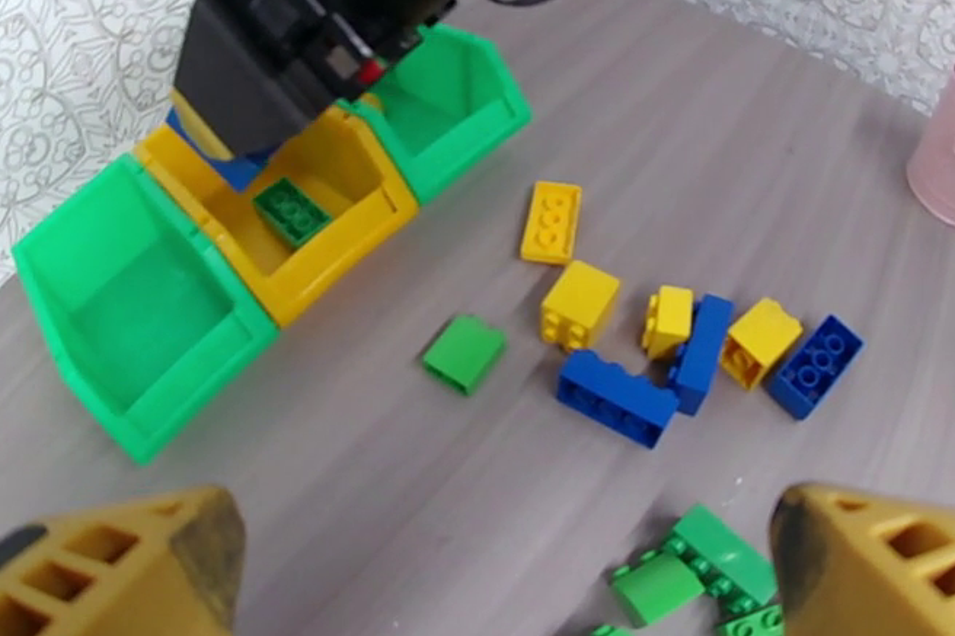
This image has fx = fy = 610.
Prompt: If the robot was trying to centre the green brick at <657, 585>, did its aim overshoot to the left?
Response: Yes

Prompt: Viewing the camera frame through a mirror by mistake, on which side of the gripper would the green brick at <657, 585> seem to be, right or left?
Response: Left

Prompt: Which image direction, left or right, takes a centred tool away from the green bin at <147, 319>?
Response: Right

